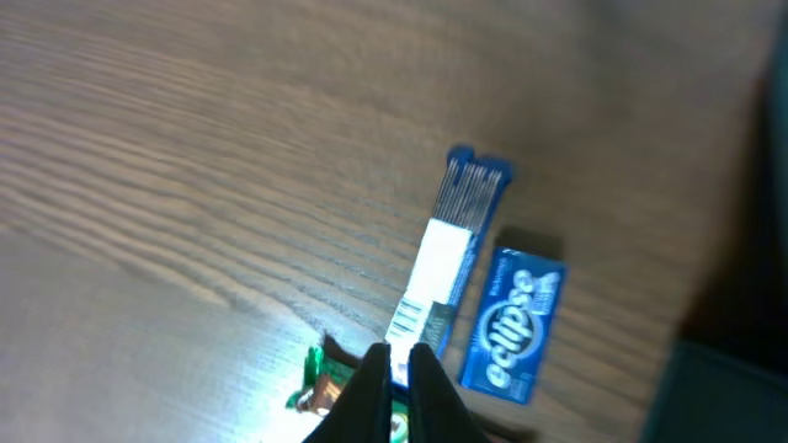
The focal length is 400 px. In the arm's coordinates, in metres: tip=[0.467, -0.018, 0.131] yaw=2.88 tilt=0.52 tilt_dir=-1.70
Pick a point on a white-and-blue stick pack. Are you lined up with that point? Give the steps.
White-and-blue stick pack: at (445, 266)
Going straight down, the gripper lands at: (413, 297)
Error right in the image ≈ 0.017 m
Error up in the image ≈ 0.017 m
Image right, in the arm's axes = (cos(yaw), sin(yaw)) = (cos(2.88), sin(2.88)) = (-0.966, 0.259)
Image up, in the arm's axes = (-sin(yaw), cos(yaw)) = (-0.259, -0.966)
Move = error right × image right + error up × image up = 0.017 × (-0.966, 0.259) + 0.017 × (-0.259, -0.966) = (-0.021, -0.012) m
New position = tip + move = (0.467, -0.018) + (-0.021, -0.012) = (0.446, -0.030) m
Length of the move = √((-0.021)² + (-0.012)²) = 0.024 m
Lined up (within 0.02 m)? 0.024 ≥ 0.02, so no
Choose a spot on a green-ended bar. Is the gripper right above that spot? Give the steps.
Green-ended bar: at (323, 382)
Going straight down, the gripper lands at: (413, 297)
Error right in the image ≈ -0.049 m
Error up in the image ≈ -0.048 m
Image right, in the arm's axes = (cos(yaw), sin(yaw)) = (cos(2.88), sin(2.88)) = (-0.966, 0.259)
Image up, in the arm's axes = (-sin(yaw), cos(yaw)) = (-0.259, -0.966)
Move = error right × image right + error up × image up = -0.049 × (-0.966, 0.259) + (-0.048) × (-0.259, -0.966) = (0.060, 0.034) m
New position = tip + move = (0.467, -0.018) + (0.060, 0.034) = (0.527, 0.016) m
Length of the move = √(0.060² + 0.034²) = 0.069 m
Lined up (within 0.02 m)? 0.069 ≥ 0.02, so no
